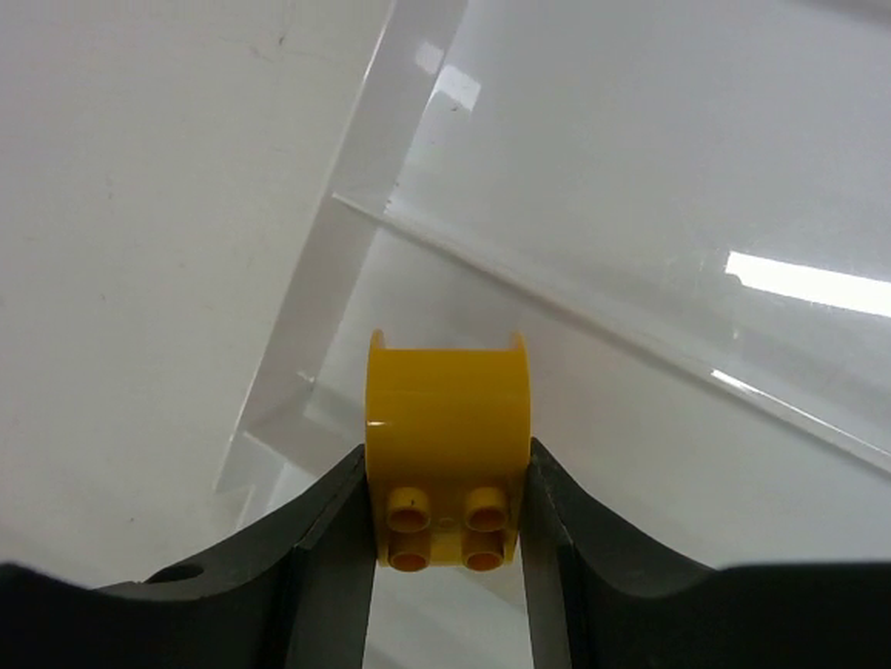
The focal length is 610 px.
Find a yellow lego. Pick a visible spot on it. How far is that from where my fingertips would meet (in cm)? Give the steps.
Where the fingertips would meet: at (450, 453), depth ≈ 14.9 cm
Yellow lego: at (446, 409), depth ≈ 11.6 cm
Ahead = object depth − fingertip depth = 11.6 − 14.9 = -3.3 cm
Right of the fingertips ≈ 0.0 cm
Down from the fingertips ≈ -1.3 cm
Total distance = √(ahead² + right² + down²) = √((-3.3)² + 0.0² + (-1.3)²) = 3.5 cm
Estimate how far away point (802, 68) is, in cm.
16.0
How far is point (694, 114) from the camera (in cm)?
16.9
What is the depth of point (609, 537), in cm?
8.5
